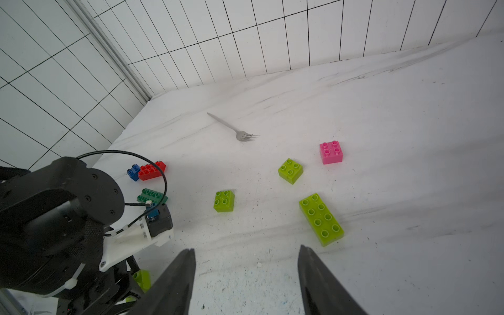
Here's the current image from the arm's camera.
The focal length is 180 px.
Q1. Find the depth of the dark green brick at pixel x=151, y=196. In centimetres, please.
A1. Looks like 39.1 centimetres.

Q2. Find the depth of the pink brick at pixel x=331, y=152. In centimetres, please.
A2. Looks like 31.1 centimetres.

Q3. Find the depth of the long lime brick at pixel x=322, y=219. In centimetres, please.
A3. Looks like 25.2 centimetres.

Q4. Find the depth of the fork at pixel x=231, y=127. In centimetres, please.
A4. Looks like 47.3 centimetres.

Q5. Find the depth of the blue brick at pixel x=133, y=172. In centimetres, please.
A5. Looks like 46.3 centimetres.

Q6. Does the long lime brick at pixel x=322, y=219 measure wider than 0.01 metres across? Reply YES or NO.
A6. YES

